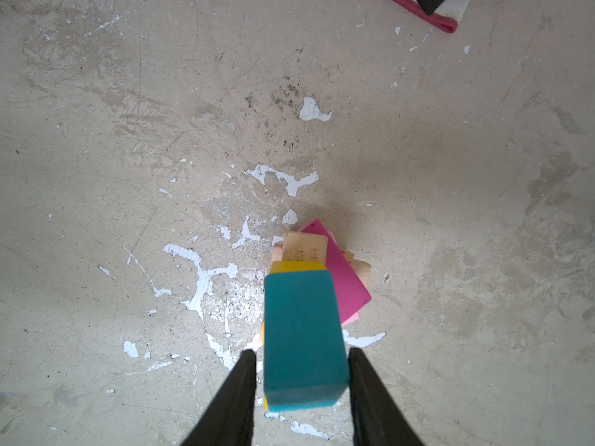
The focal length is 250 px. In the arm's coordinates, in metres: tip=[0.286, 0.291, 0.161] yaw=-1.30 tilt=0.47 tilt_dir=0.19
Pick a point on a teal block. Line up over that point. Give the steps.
Teal block: pixel (306, 378)
Spot straight below the gripper: (297, 365)
Error right in the picture ≈ 0.003 m
Error up in the picture ≈ 0.001 m
Picture right, in the arm's axes = (cos(yaw), sin(yaw)) = (cos(-1.30), sin(-1.30)) = (0.267, -0.964)
Picture up, in the arm's axes = (-sin(yaw), cos(yaw)) = (0.964, 0.267)
Move = error right · picture right + error up · picture up = 0.003 · (0.267, -0.964) + 0.001 · (0.964, 0.267) = (0.002, -0.003) m
Goal = tip + move = (0.286, 0.291) + (0.002, -0.003) = (0.288, 0.288) m
Distance to move = √(0.002² + (-0.003)²) = 0.004 m
Lined up to begin with (within 0.02 m)? 0.004 < 0.02, so yes
